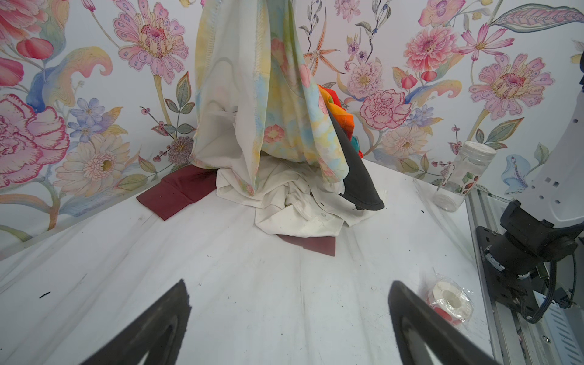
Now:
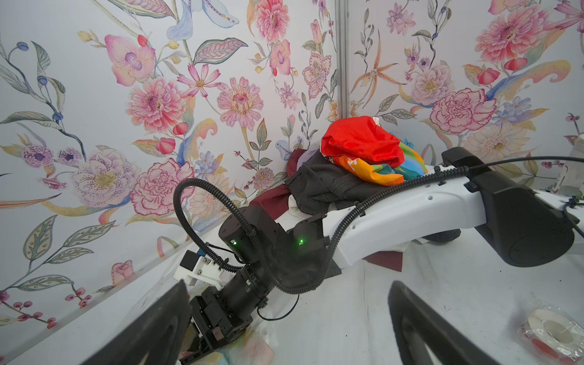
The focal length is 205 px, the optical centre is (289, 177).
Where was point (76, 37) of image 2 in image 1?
out of view
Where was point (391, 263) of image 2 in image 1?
[325, 248]
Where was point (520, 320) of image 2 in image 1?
[425, 292]
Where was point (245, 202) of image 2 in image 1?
[154, 178]
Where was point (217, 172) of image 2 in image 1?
[110, 132]
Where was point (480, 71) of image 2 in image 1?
[403, 76]
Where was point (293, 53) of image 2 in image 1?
out of view
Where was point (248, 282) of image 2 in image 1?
moved
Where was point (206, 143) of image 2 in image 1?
[90, 84]
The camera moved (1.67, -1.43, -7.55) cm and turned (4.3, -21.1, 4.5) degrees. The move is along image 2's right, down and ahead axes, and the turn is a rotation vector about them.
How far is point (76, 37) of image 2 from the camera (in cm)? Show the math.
In image 1: out of view, so can't triangulate
Depth ~ 37.1 cm
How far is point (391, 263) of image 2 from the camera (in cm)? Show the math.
In image 1: (325, 248)
Lens distortion: small
Without the rotation = (325, 248) rotated by (-4.3, 21.1, -4.5) degrees = (423, 272)
Parallax in x = 423 - 391 = 32 px
Pixels from centre = 423 - 289 = 134 px
Depth = (focal length * move right - pixels from centre * move ahead) / parallax = (205 * 1.67 - 134 * (-7.55)) / 32 = (342.35 - (-1011.7)) / 32 = 1354.05 / 32 = 42.3 cm
